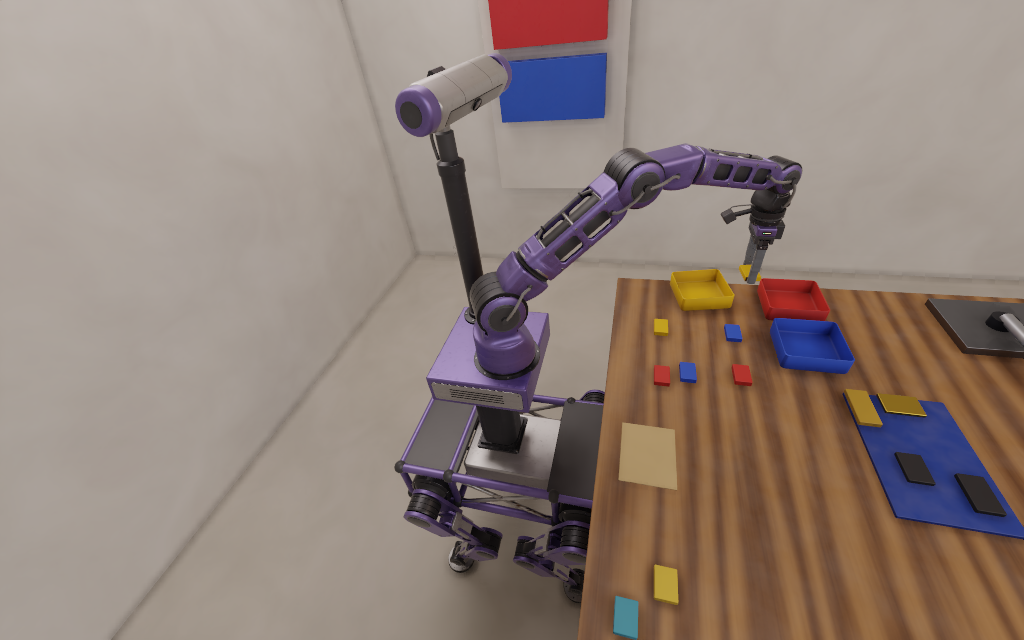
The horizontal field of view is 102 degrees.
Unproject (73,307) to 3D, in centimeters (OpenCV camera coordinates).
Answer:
(-130.6, -3.7, 123.4)

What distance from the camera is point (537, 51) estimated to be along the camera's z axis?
81.59 inches

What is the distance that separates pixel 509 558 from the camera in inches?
57.40

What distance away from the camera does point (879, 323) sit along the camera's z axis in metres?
1.07

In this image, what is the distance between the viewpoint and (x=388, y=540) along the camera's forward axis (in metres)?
1.55

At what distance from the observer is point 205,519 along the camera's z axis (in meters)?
1.69

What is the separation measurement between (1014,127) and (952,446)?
2.07m

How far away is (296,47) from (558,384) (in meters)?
2.02

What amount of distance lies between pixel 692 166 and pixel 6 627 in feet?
6.92

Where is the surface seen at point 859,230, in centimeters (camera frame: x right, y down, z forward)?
(191.9, -49.4, 229.0)

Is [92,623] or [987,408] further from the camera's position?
[92,623]

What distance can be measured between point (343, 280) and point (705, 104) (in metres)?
2.15

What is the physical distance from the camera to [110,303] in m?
1.32

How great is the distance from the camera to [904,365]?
963 mm

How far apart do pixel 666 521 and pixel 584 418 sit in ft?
1.54

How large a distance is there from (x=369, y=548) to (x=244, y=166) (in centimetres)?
161.6

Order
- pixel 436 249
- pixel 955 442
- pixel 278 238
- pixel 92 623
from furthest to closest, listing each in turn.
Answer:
1. pixel 436 249
2. pixel 278 238
3. pixel 92 623
4. pixel 955 442

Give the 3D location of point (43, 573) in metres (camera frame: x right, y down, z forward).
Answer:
(-1.375, 0.744, 1.217)

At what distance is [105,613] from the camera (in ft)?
4.52

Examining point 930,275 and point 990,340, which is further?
point 930,275

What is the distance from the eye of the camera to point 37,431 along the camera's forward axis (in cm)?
117.9

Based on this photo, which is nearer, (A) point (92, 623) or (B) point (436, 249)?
(A) point (92, 623)

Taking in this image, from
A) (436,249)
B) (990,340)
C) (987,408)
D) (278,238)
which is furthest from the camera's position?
(436,249)
